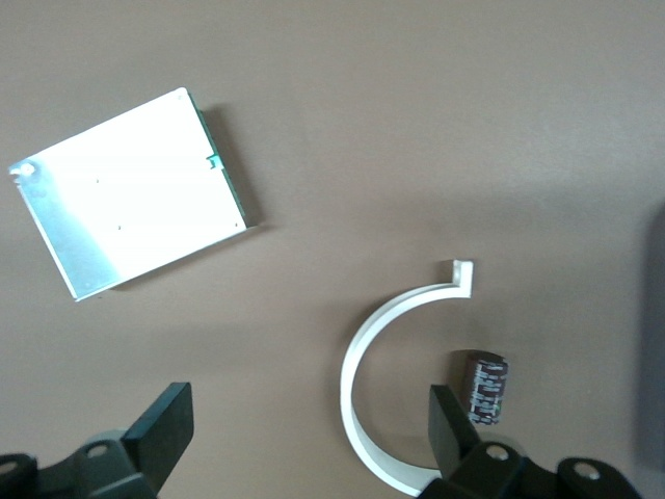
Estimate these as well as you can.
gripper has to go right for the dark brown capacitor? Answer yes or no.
yes
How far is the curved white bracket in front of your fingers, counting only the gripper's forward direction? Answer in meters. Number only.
0.133
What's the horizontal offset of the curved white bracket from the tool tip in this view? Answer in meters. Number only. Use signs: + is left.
-0.067
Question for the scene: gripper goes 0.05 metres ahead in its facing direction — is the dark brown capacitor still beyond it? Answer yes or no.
yes
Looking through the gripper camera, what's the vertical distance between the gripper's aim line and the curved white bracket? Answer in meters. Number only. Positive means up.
-0.123
